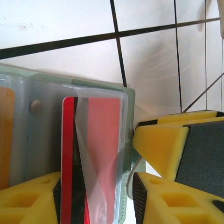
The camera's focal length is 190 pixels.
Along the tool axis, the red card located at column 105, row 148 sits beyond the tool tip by 2 cm.
